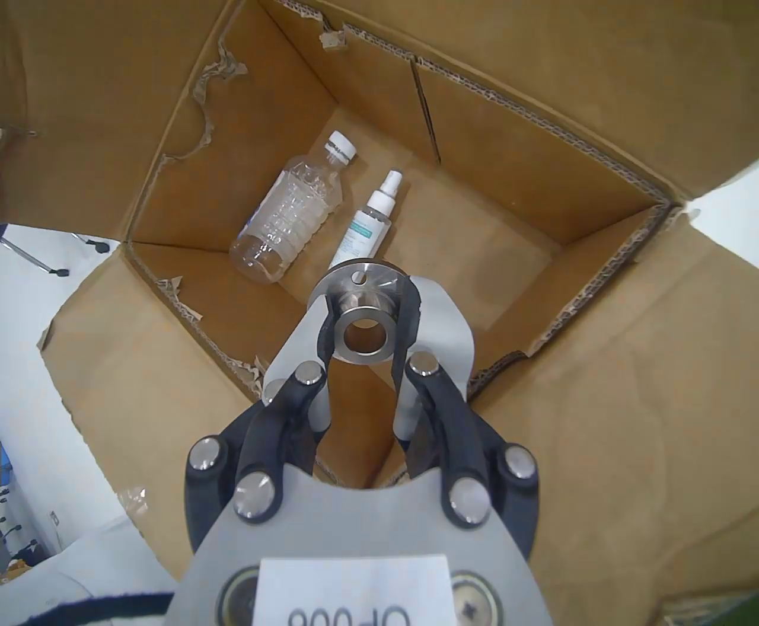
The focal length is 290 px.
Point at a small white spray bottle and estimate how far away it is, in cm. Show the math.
Location: (370, 224)
Endpoints: (354, 214), (387, 231)
Size in pixels = sqrt((387 - 354)**2 + (231 - 214)**2) = 37 px
Actual size ~ 3.8 cm
Distance from the camera = focal length * actual size / size in pixels = 290 * 3.8 / 37 = 29.8 cm
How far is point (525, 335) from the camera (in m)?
0.163
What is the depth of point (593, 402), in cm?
12.3
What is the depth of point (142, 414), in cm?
20.7
